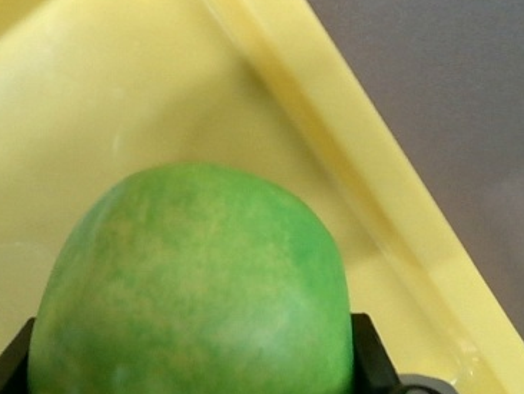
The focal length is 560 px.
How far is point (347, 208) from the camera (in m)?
0.19
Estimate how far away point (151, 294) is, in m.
0.11
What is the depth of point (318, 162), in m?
0.18
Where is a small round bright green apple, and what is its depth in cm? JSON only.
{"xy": [192, 321], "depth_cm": 10.6}
